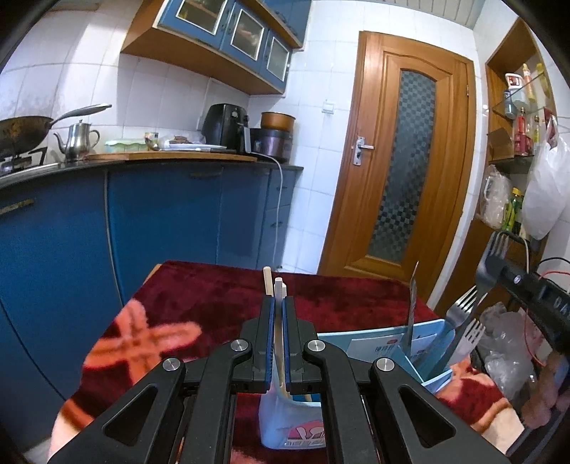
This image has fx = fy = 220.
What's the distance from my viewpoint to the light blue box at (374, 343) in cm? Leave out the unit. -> 16.6
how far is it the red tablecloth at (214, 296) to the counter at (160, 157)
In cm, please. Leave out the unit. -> 40.6
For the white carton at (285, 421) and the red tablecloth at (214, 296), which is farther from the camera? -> red tablecloth
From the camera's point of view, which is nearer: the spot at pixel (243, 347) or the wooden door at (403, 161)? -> spot at pixel (243, 347)
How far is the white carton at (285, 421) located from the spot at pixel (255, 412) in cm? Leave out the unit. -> 8.5
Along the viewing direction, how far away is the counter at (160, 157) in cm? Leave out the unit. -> 48.6
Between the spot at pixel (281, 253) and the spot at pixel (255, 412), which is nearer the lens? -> spot at pixel (255, 412)
